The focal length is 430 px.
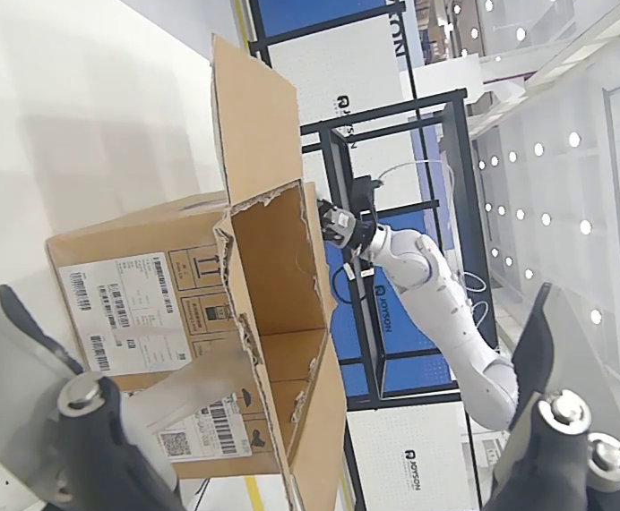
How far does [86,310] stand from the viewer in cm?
35.8

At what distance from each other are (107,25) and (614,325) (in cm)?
587.2

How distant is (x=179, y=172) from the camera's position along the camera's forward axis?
0.595 meters

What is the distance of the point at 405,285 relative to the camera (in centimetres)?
80.3

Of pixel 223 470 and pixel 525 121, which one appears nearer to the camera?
pixel 223 470

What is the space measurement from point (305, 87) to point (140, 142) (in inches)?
116.28

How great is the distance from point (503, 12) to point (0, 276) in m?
6.288

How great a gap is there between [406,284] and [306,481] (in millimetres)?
484

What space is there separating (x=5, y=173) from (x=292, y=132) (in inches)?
12.44

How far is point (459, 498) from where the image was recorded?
3354mm

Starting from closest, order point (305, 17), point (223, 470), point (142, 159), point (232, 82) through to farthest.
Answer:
1. point (232, 82)
2. point (223, 470)
3. point (142, 159)
4. point (305, 17)

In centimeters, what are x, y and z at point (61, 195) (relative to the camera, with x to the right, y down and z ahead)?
(-21.7, -5.2, 38.2)

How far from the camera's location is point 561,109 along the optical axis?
5.094 m

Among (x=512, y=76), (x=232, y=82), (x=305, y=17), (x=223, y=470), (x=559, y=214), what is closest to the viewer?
(x=232, y=82)

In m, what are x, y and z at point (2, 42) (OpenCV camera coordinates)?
(-0.245, -0.170, 0.344)

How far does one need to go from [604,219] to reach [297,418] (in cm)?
556.8

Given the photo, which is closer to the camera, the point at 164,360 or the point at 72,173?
the point at 164,360

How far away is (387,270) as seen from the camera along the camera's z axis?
802 millimetres

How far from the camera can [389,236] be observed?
80.1 centimetres

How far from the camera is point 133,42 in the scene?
0.535 metres

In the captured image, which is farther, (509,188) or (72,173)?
(509,188)

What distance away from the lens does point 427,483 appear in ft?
11.108

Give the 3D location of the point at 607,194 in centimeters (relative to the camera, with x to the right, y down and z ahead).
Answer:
(333.4, -69.0, 458.3)
